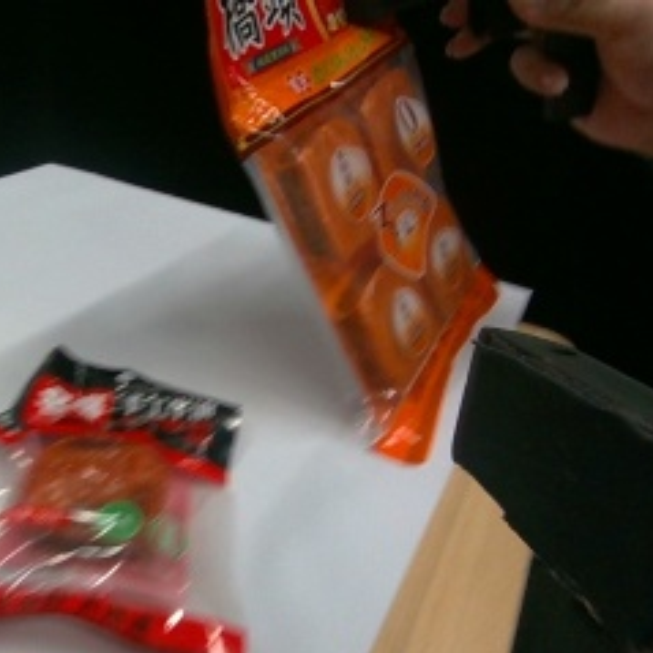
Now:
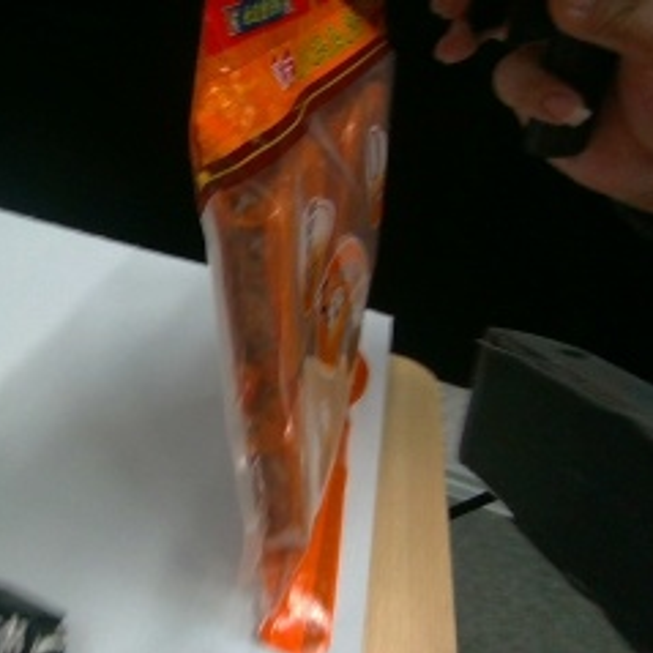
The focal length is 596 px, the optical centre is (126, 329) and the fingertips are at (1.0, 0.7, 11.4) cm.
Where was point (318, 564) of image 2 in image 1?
[421, 415]
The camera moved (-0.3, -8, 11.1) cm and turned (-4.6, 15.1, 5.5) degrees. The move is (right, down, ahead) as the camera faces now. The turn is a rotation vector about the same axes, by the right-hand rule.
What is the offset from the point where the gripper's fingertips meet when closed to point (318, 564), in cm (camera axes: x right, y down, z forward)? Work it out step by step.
Same point in image 1: (421, 415)
Lens distortion: small
Without the rotation = (421, 415) rotated by (4.6, -15.1, -5.5) degrees = (247, 342)
Disparity in y = 342 - 564 = -222 px
Pixels from centre = 342 - 329 = 13 px
Depth = (focal length * move down - pixels from centre * move ahead) / disparity = (596 * (-8) - 13 * 11.1) / (-222) = (-4768 - 144.3) / (-222) = -4912.3 / (-222) = 22.1 cm
Right of the camera = (x - centre x) * depth / focal length = (318 - 126) * 22.1 / 596 = 7.1 cm
Down from the camera = (y - centre y) * depth / focal length = (564 - 329) * 22.1 / 596 = 8.7 cm
Offset = (right, down, depth) - fingertips = (7.1, 8.7, 22.1) - (1.0, 0.7, 11.4) = (6.1, 8.0, 10.7) cm
Between the fingers? no
